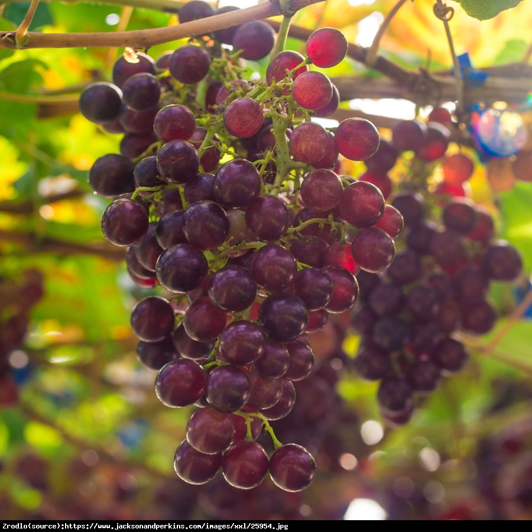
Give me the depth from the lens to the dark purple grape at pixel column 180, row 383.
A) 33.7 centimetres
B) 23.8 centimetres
A
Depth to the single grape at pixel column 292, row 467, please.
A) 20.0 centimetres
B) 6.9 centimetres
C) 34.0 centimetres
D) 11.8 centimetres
C
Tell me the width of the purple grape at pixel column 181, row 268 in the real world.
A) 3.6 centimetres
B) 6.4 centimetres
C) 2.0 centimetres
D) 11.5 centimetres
C
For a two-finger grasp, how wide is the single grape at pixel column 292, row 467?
1.9 centimetres
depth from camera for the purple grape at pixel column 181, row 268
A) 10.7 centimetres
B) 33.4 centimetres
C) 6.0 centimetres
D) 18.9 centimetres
B
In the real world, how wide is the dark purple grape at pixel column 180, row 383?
2.0 centimetres
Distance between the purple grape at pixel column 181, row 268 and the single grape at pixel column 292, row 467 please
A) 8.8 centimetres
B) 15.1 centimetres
A
